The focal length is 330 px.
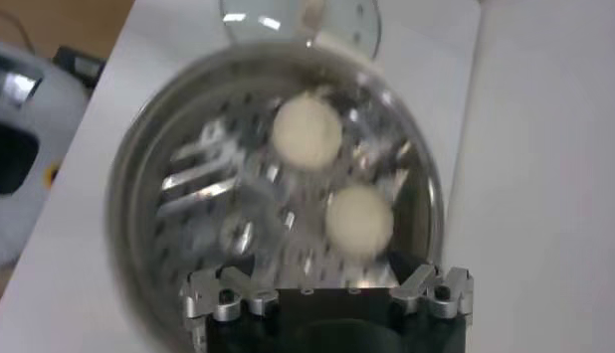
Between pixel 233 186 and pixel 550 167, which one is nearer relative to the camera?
pixel 233 186

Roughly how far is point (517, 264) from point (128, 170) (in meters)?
0.48

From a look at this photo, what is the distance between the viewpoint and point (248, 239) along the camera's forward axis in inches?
12.89

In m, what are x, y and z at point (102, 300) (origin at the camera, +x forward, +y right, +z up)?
(0.408, -0.255, -0.155)

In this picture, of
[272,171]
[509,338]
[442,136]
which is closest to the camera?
[272,171]

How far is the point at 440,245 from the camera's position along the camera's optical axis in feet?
1.03

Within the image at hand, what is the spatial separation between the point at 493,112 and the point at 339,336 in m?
0.57

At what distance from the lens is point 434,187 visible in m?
0.33

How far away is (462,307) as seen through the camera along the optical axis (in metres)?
0.15

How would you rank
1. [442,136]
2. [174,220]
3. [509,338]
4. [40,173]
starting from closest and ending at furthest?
1. [174,220]
2. [509,338]
3. [442,136]
4. [40,173]

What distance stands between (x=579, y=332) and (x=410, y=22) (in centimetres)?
53.7

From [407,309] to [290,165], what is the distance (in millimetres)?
219

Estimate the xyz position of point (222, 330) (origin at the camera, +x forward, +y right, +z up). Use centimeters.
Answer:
(13.7, -3.6, -6.5)

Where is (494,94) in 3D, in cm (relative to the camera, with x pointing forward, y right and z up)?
(59.2, 33.7, 14.7)

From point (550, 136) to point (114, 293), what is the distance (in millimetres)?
625

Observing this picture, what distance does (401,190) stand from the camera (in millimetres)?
360

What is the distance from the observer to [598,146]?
1.313ft

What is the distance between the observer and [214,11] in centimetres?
50.7

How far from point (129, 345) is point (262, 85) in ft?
1.18

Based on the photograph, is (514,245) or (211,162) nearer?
(211,162)

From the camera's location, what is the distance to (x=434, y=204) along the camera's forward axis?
32.1cm

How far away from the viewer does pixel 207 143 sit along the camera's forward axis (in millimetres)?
324
